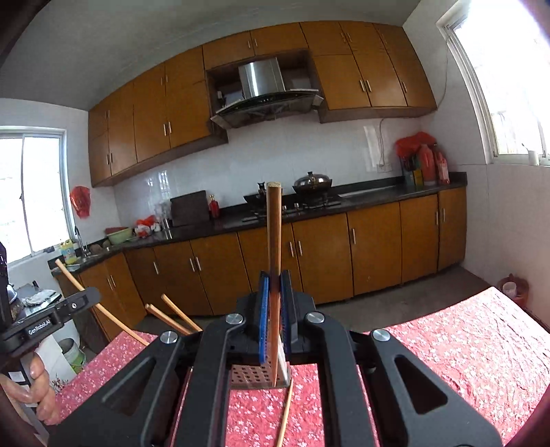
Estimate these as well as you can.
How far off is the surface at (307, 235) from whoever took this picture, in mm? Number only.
1431

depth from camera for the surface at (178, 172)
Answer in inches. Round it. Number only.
79

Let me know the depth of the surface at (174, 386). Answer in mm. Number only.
50

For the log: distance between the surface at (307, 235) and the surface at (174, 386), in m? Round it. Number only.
1.40

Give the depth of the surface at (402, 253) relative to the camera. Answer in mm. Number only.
1402

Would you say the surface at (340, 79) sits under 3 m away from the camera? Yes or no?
Yes.

